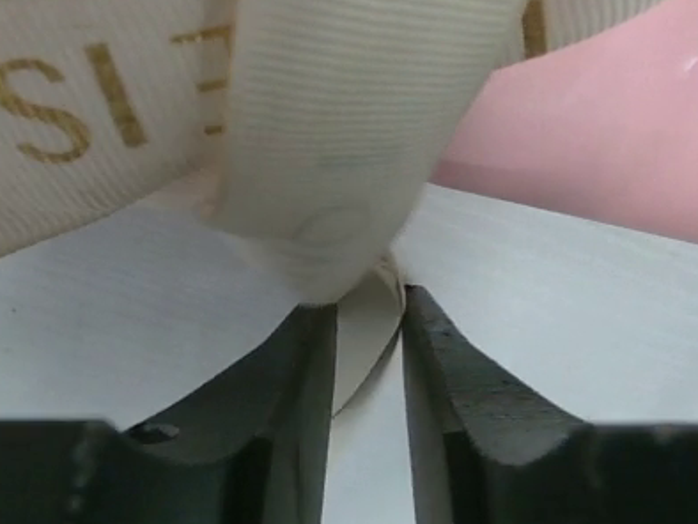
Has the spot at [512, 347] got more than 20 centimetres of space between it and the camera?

Nope.

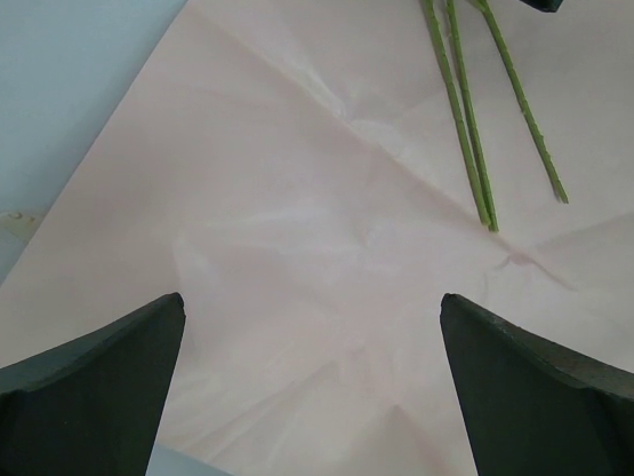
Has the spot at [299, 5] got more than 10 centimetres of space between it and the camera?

Yep.

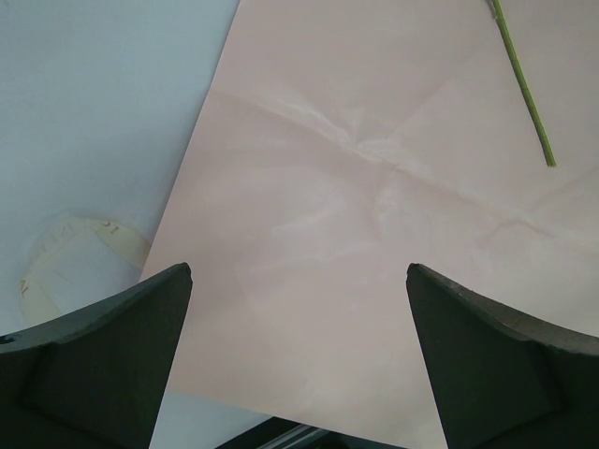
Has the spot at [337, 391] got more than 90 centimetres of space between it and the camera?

Nope.

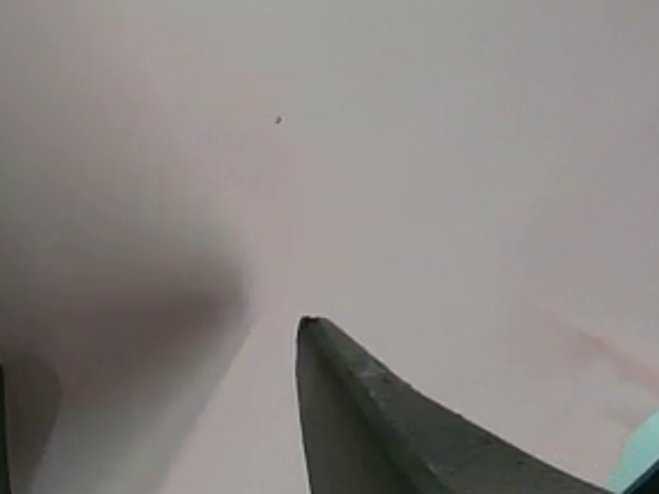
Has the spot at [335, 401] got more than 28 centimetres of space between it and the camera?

Nope.

